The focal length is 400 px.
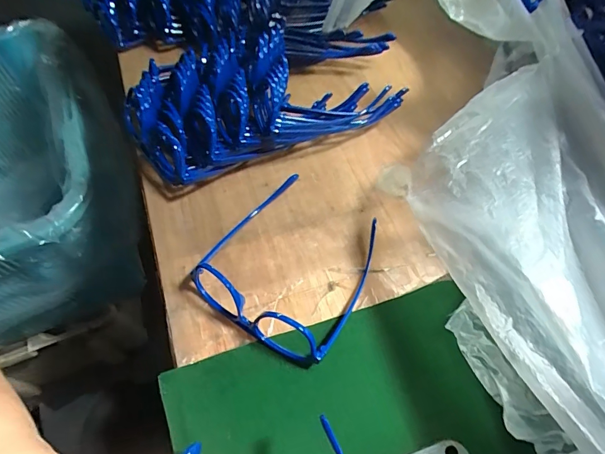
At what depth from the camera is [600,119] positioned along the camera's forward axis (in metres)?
0.27

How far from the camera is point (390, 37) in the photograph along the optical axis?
444 millimetres

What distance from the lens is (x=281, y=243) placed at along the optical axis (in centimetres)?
35.7

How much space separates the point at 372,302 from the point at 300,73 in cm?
27.6

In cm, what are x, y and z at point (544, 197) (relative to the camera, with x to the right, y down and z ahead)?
(15.3, -1.9, 25.3)

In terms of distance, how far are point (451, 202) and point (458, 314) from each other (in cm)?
9.6

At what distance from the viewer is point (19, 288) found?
1.973 feet

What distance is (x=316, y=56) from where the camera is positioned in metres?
0.45

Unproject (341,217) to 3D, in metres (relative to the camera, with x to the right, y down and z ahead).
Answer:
(0.036, -0.009, 0.371)

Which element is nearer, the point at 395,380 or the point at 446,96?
the point at 395,380

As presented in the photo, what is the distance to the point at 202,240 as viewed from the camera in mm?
360

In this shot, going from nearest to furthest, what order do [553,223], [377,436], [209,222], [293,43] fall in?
[553,223]
[377,436]
[209,222]
[293,43]

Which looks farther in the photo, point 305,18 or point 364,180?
point 305,18

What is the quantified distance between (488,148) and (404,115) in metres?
0.17

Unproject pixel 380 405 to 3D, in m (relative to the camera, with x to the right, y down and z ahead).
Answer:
(0.056, 0.128, 0.286)

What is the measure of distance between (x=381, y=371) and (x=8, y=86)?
819 millimetres

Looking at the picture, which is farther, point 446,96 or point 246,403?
point 446,96

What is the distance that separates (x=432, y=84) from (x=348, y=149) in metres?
0.14

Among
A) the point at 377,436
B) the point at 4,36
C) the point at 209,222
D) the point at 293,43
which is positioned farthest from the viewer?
the point at 4,36

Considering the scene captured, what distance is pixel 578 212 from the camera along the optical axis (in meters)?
0.26

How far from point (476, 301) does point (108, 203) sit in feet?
1.97

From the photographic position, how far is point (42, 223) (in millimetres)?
491

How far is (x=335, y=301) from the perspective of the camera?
33.1cm
